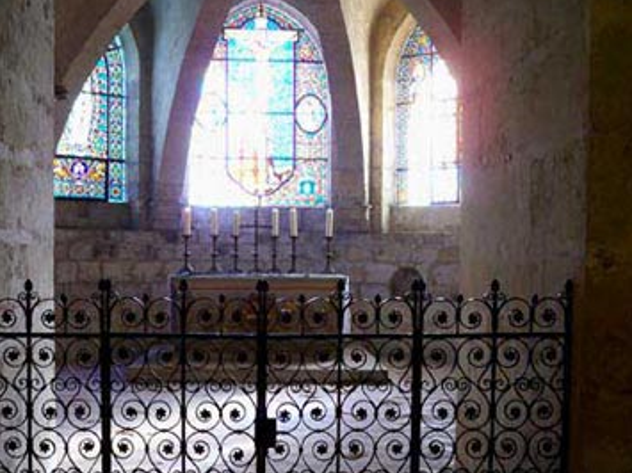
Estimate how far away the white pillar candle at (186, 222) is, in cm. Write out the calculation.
Opposite edges: (187, 206), (187, 236)
True span: about 28.8 cm
Span in pixels = 236 - 206 = 30 px
Focal length: about 610 px
Distance from the camera = focal length * true span / span in pixels = 610 * 28.8 / 30 = 585.6 cm
